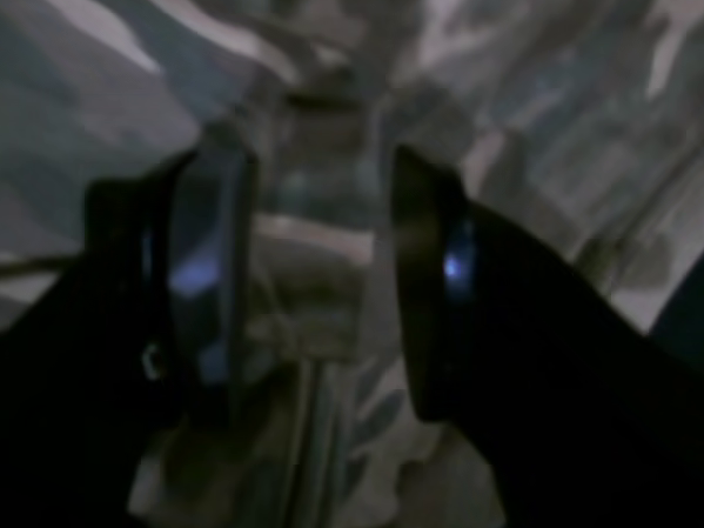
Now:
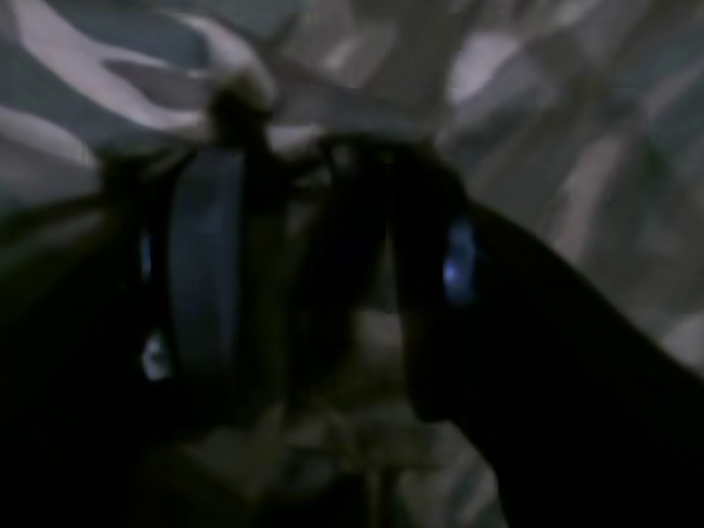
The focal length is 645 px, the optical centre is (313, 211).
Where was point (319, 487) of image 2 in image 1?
[270, 361]
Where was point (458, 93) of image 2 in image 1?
[402, 81]
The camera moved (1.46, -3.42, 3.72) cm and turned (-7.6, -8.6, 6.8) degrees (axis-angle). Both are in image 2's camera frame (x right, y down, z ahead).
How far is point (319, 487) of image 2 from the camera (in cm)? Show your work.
In image 1: (270, 361)
Lens distortion: small
With the camera's turn undone = (270, 361) rotated by (7.6, 8.6, -6.8) degrees = (380, 272)
Parallax in y = 272 - 487 = -215 px
Pixels from centre = 272 - 211 = 61 px
Depth = (focal length × move down - pixels from centre × move ahead) / parallax = (645 × (-3.42) - 61 × 3.72) / (-215) = (-2205.9 - 226.92) / (-215) = -2432.82 / (-215) = 11.3 cm
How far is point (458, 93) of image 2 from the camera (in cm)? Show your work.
In image 1: (402, 81)
Lens distortion: small
With the camera's turn undone = (402, 81) rotated by (7.6, 8.6, -6.8) degrees = (486, -33)
Parallax in y = -33 - 93 = -126 px
Pixels from centre = -33 - 211 = -244 px
Depth = (focal length × move down - pixels from centre × move ahead) / parallax = (645 × (-3.42) - (-244) × 3.72) / (-126) = (-2205.9 - (-907.68)) / (-126) = -1298.22 / (-126) = 10.3 cm
